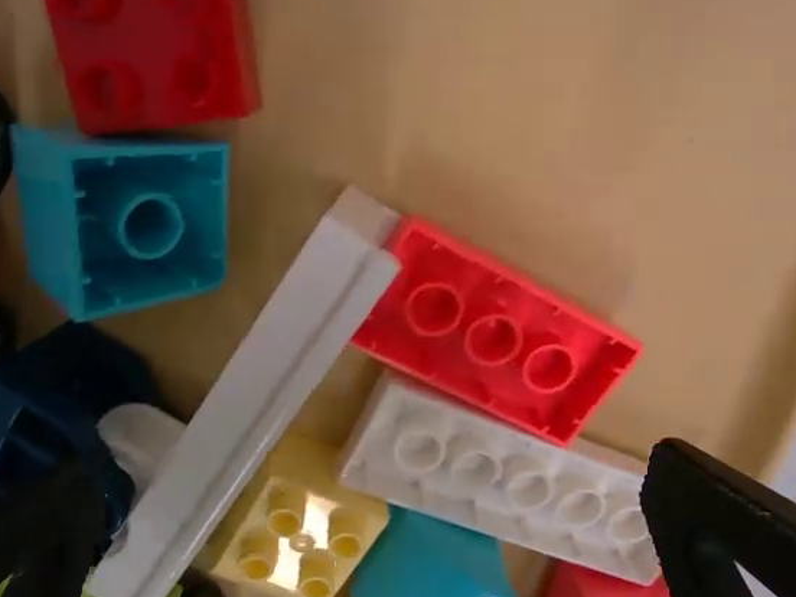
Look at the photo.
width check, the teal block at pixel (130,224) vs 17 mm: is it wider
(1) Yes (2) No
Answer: (1)
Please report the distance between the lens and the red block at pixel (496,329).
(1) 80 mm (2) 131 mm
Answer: (2)
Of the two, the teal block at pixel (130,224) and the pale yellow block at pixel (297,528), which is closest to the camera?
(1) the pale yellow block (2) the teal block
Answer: (2)
